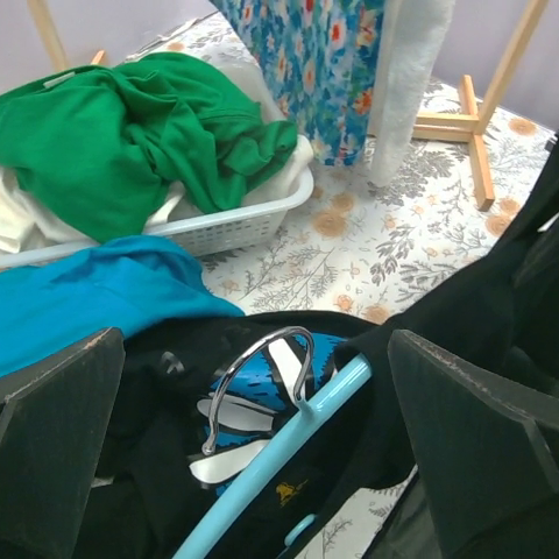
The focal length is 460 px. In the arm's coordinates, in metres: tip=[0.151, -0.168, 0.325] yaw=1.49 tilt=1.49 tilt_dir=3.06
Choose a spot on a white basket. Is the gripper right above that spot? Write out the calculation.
White basket: at (239, 227)
Spot straight below the gripper: (250, 503)
Gap right in the image ≈ -0.017 m
Gap up in the image ≈ 0.258 m
Image right, in the arm's axes = (cos(yaw), sin(yaw)) = (cos(1.49), sin(1.49)) = (0.081, 0.997)
Image up, in the arm's axes = (-sin(yaw), cos(yaw)) = (-0.997, 0.081)
Move = gap right × image right + gap up × image up = -0.017 × (0.081, 0.997) + 0.258 × (-0.997, 0.081) = (-0.259, 0.004) m
New position = tip + move = (0.151, -0.168) + (-0.259, 0.004) = (-0.108, -0.164) m
Length of the move = √((-0.259)² + 0.004²) = 0.259 m
Lined up (within 0.02 m)? 0.259 ≥ 0.02, so no
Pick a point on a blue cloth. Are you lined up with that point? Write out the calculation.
Blue cloth: at (8, 320)
Spot straight below the gripper: (250, 503)
Gap right in the image ≈ -0.192 m
Gap up in the image ≈ 0.108 m
Image right, in the arm's axes = (cos(yaw), sin(yaw)) = (cos(1.49), sin(1.49)) = (0.081, 0.997)
Image up, in the arm's axes = (-sin(yaw), cos(yaw)) = (-0.997, 0.081)
Move = gap right × image right + gap up × image up = -0.192 × (0.081, 0.997) + 0.108 × (-0.997, 0.081) = (-0.123, -0.183) m
New position = tip + move = (0.151, -0.168) + (-0.123, -0.183) = (0.028, -0.351) m
Length of the move = √((-0.123)² + (-0.183)²) = 0.220 m
Lined up (within 0.02 m)? 0.220 ≥ 0.02, so no
